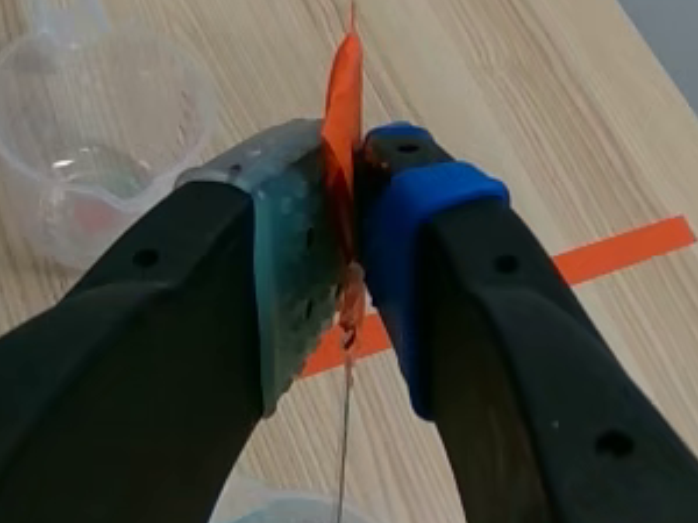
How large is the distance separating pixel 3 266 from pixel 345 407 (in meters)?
0.170

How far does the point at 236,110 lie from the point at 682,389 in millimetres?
288

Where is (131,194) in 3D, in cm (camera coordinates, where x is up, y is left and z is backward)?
(3.5, 10.7, -46.4)

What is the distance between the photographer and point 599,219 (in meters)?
0.532

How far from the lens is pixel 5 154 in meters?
0.368

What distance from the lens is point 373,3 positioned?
57.0cm

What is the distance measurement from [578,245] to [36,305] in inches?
11.31

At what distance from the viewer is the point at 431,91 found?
0.548 metres

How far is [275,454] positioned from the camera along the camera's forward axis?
0.425 meters

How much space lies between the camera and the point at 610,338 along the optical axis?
49.6cm

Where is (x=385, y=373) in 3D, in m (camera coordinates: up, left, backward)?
(-0.053, -0.018, -0.454)

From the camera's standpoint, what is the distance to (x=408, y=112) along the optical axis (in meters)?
0.535

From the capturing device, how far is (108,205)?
1.214 feet

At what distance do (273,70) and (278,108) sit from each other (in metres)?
0.026

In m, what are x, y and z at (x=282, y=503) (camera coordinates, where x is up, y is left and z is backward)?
(-0.103, 0.027, -0.414)

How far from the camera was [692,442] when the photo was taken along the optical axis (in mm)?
477
